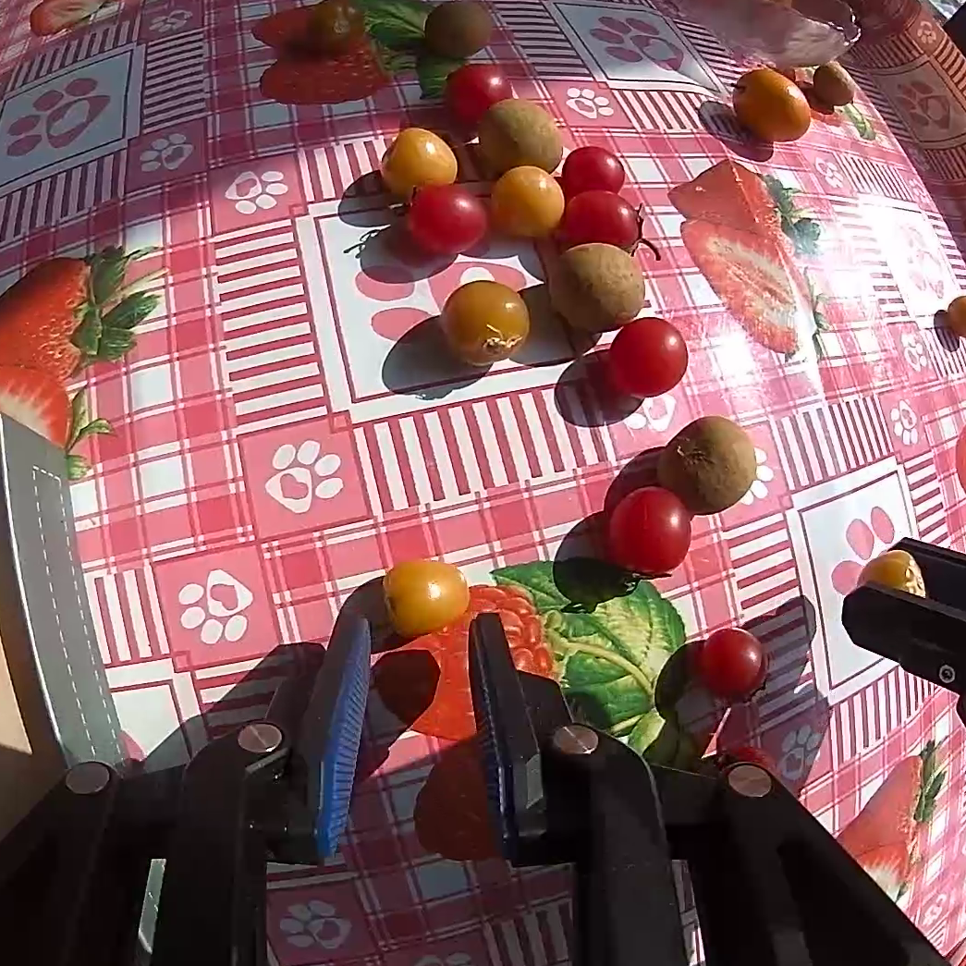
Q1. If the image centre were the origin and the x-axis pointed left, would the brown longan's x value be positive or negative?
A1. Negative

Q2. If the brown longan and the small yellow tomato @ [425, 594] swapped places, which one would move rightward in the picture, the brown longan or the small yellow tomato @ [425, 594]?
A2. The small yellow tomato

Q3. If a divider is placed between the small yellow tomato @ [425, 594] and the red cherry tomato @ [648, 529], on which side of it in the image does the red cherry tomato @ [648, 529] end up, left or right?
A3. Right

